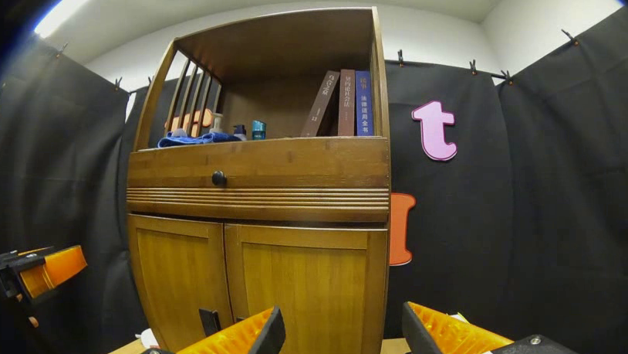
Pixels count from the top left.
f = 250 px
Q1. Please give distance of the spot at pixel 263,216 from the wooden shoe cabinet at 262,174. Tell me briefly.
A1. I'd say 8.2 cm.

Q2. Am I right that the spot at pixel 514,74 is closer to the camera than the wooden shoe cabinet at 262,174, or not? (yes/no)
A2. No.

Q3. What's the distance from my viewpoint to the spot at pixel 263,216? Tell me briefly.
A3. I'd estimate 40.1 cm.

